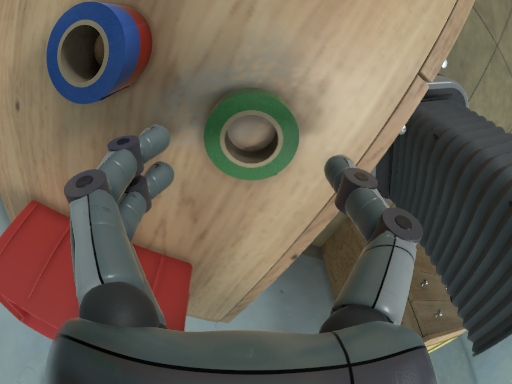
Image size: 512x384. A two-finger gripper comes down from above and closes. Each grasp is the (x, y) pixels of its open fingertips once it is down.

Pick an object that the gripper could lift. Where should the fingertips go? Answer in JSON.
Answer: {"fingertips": [[191, 134], [310, 132]]}

